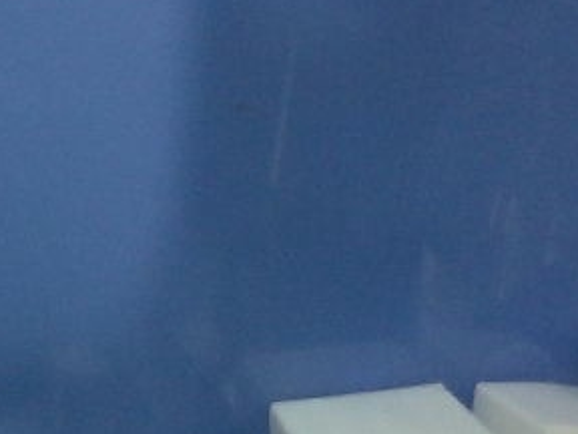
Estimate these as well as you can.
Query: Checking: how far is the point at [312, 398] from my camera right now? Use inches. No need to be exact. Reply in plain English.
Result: Maybe 6 inches.
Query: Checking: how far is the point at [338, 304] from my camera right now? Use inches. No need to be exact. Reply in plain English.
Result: Maybe 6 inches.
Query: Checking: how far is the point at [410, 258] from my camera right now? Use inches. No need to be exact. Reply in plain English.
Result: Maybe 6 inches.
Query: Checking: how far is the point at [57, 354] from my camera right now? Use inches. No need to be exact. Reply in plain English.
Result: Maybe 6 inches.
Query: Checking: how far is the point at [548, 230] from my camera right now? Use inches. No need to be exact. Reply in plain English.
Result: Maybe 7 inches.
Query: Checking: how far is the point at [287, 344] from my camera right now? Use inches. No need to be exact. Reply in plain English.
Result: Maybe 6 inches.
